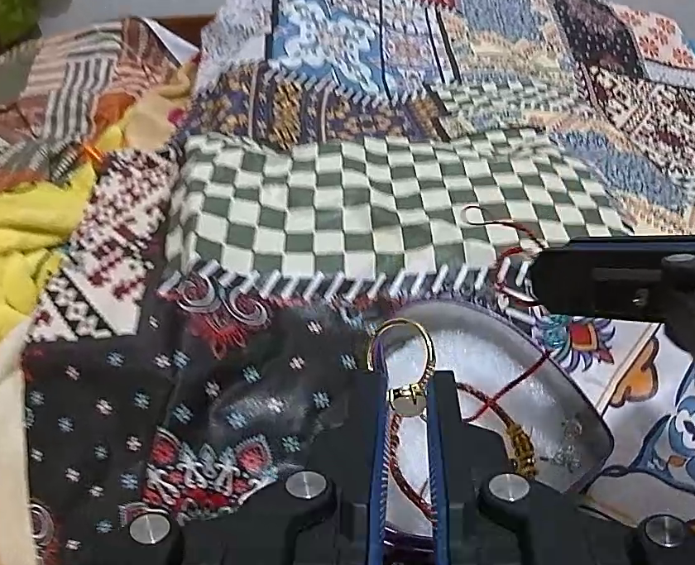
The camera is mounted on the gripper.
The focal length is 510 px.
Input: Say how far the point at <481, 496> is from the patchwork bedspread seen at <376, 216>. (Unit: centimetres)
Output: 19.6
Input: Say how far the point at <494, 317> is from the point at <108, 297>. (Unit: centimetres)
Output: 17.9
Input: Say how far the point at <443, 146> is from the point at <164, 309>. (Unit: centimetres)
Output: 20.2
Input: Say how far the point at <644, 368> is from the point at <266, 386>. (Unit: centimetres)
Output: 17.5
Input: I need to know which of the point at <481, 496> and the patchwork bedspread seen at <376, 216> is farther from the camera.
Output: patchwork bedspread seen at <376, 216>
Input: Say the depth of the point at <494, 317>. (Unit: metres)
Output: 0.201
